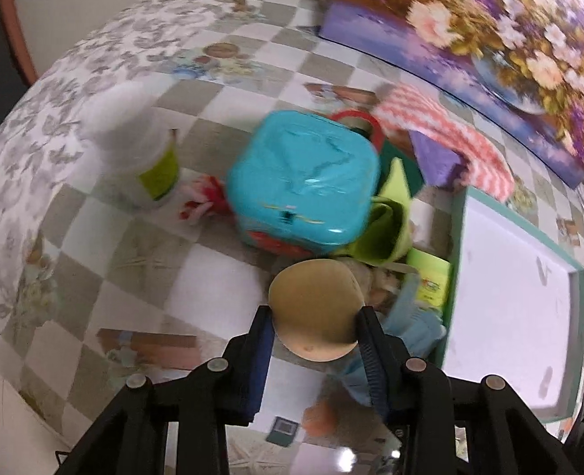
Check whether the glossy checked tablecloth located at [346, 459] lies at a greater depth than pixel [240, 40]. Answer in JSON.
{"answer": false}

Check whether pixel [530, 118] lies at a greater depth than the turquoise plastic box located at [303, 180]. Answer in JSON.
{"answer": true}

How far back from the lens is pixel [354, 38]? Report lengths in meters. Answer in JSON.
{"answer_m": 0.330}

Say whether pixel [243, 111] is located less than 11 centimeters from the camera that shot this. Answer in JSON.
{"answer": false}

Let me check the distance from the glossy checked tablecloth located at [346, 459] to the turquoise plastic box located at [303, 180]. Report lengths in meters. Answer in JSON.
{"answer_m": 0.215}

